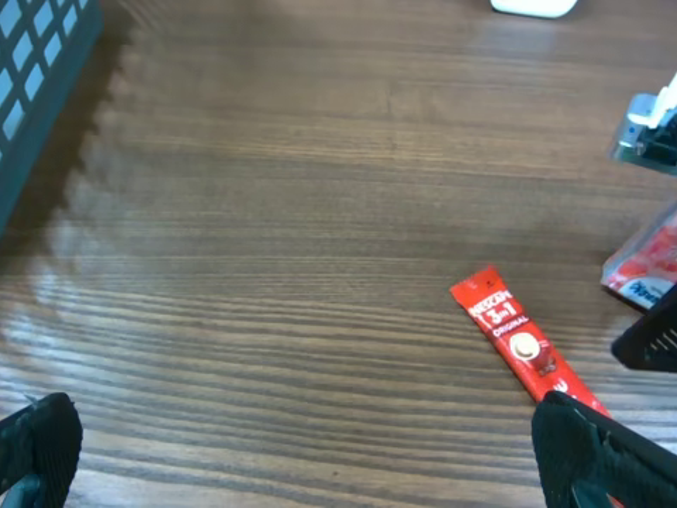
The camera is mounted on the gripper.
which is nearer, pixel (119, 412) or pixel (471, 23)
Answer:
pixel (119, 412)
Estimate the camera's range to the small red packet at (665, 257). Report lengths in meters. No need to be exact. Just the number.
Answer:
0.28
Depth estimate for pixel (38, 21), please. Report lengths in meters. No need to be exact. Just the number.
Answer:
0.28
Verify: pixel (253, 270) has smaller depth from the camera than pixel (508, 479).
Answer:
No.
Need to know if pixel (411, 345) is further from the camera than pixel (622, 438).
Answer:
Yes.
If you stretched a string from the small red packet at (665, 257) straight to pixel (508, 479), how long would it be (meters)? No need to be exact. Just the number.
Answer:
0.16
